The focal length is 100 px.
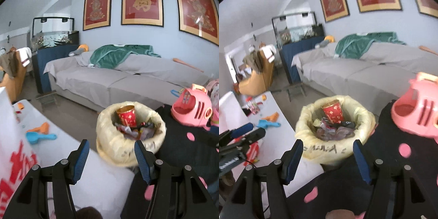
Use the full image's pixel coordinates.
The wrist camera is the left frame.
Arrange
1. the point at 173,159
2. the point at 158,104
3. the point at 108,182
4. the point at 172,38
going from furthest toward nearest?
the point at 172,38 → the point at 158,104 → the point at 108,182 → the point at 173,159

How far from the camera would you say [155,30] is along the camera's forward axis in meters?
1.060

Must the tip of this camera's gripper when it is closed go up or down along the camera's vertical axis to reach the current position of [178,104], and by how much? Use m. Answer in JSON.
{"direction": "up", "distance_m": 0.069}

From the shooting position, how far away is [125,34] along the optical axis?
4.444 ft

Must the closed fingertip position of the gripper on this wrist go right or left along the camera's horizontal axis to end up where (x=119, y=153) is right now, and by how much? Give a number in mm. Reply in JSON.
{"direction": "right", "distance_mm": 24}

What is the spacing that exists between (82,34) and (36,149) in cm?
230.0

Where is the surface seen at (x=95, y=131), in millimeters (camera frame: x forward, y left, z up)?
(1026, 144, -216)

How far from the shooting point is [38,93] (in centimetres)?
181.7

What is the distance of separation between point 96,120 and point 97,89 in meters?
0.350

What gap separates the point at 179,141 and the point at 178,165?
0.346 feet

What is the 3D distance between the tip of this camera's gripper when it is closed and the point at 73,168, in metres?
0.069

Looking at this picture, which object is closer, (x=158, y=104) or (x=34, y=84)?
(x=158, y=104)

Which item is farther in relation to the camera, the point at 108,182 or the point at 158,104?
the point at 158,104

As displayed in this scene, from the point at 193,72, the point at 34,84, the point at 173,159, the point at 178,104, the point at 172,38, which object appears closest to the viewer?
the point at 173,159

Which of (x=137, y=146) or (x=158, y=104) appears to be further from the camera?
(x=158, y=104)

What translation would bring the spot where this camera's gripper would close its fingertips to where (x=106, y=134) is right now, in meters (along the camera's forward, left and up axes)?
(0.160, 0.010, -0.031)

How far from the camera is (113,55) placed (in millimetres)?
1384

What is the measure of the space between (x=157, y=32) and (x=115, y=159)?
1637 millimetres

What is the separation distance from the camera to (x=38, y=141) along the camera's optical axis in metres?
0.392

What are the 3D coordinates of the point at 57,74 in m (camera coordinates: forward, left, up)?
(1.393, 0.791, 0.539)

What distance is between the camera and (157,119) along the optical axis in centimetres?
36.0

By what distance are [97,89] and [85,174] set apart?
852 mm

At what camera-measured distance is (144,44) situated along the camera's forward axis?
126.8 cm

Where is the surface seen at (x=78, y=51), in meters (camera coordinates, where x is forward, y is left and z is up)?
(1.692, 0.581, 1.097)

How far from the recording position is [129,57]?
1.294 meters

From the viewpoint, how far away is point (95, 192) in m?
0.242

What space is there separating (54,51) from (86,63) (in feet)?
2.211
